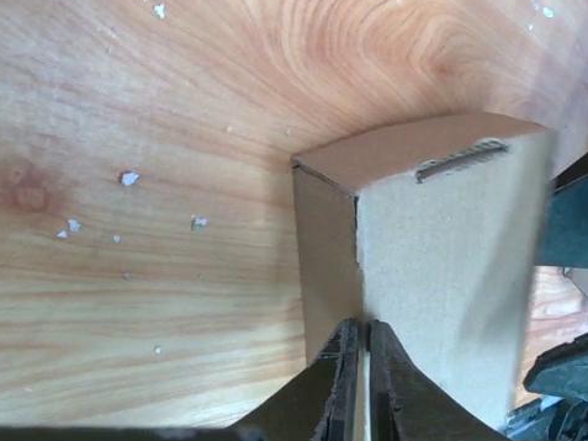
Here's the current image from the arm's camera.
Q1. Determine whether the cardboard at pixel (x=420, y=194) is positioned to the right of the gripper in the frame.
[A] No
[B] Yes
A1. [B] Yes

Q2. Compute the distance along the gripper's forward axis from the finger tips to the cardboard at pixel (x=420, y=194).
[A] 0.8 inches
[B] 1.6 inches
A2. [A] 0.8 inches

